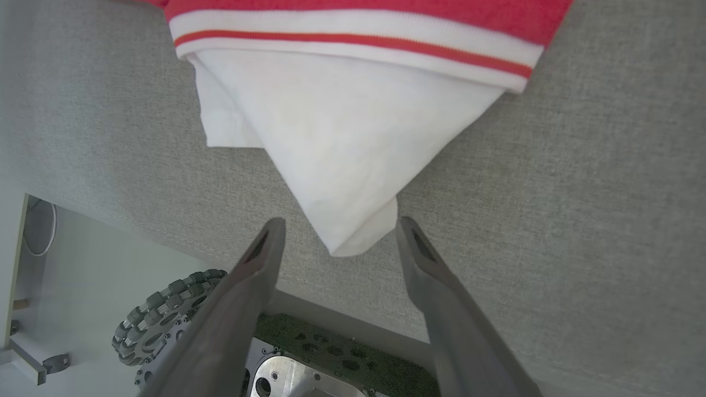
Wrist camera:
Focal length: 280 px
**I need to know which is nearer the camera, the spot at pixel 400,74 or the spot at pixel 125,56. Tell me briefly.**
The spot at pixel 400,74 is nearer.

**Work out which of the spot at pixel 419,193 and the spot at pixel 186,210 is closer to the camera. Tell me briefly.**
Should be the spot at pixel 419,193.

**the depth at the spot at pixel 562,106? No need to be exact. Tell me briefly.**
Looks like 92 mm.

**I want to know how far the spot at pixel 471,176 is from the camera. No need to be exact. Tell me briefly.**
Looks like 106 mm.

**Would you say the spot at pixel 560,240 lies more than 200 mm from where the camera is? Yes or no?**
No.

